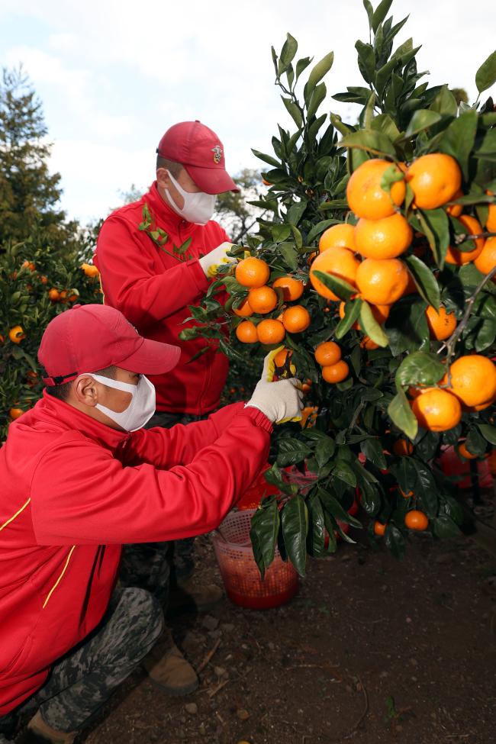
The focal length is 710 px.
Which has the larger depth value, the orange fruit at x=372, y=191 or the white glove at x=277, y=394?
white glove
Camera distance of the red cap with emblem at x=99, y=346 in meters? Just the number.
1.29
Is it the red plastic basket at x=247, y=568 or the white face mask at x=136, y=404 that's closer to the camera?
white face mask
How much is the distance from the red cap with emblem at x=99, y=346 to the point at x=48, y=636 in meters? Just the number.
0.54
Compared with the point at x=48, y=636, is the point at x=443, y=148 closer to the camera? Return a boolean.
true
